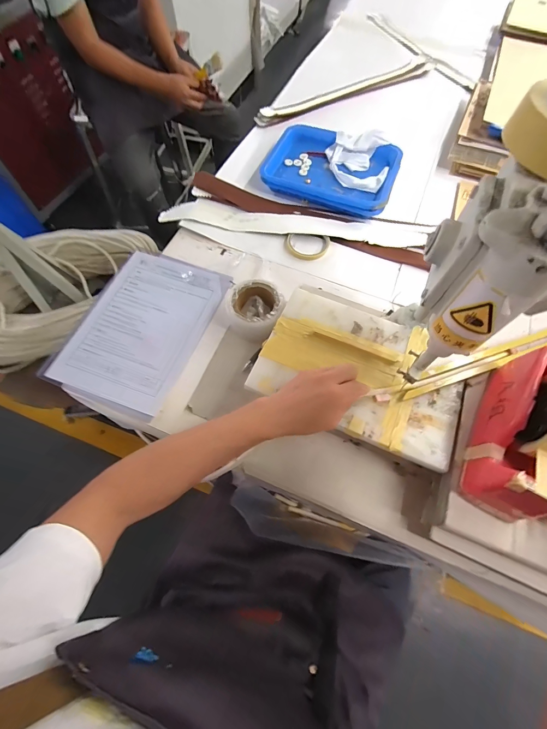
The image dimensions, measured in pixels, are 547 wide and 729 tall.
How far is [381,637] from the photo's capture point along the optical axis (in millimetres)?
544

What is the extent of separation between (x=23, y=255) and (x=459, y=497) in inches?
39.23

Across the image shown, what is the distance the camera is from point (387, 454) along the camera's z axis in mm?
488

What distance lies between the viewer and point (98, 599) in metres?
0.460

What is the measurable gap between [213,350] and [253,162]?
509 millimetres

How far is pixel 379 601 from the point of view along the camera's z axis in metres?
0.582

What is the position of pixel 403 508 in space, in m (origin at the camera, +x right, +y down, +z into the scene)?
(0.187, 0.207, 0.452)

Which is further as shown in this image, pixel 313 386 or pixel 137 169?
pixel 137 169

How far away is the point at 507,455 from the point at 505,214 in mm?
287

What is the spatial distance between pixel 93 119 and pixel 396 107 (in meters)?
0.966

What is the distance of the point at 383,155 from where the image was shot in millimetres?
710

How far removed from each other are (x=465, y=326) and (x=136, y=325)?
19.66 inches

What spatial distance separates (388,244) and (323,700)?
0.742 meters

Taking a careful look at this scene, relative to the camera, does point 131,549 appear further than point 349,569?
No

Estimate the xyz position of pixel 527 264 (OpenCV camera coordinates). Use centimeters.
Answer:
(18.1, -7.1, 22.5)

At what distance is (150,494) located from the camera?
36.3cm

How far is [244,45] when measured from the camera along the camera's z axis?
68.56 inches

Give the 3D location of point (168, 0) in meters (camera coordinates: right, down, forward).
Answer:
(-0.391, -1.356, 1.175)

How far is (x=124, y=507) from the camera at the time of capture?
349 millimetres

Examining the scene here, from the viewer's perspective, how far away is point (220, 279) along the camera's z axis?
24.07 inches

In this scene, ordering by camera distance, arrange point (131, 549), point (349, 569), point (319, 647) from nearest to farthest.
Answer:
point (319, 647) → point (131, 549) → point (349, 569)

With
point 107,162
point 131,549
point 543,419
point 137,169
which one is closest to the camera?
point 543,419

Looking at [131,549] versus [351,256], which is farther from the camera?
[351,256]
